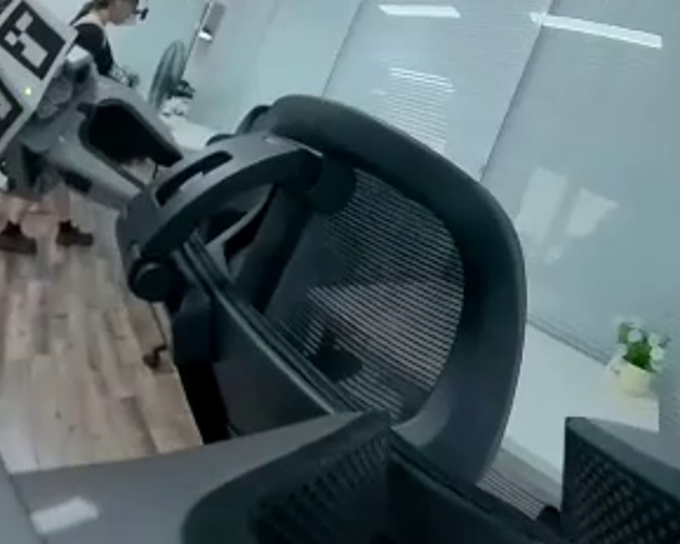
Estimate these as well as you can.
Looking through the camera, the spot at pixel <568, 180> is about 0.9 m away.
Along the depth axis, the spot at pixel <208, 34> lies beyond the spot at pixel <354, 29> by 1.7 m.
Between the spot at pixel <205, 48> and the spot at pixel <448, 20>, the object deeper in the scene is the spot at pixel <205, 48>.
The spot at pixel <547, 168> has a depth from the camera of 0.9 m.
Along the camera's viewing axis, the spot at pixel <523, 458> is 0.5 m out.
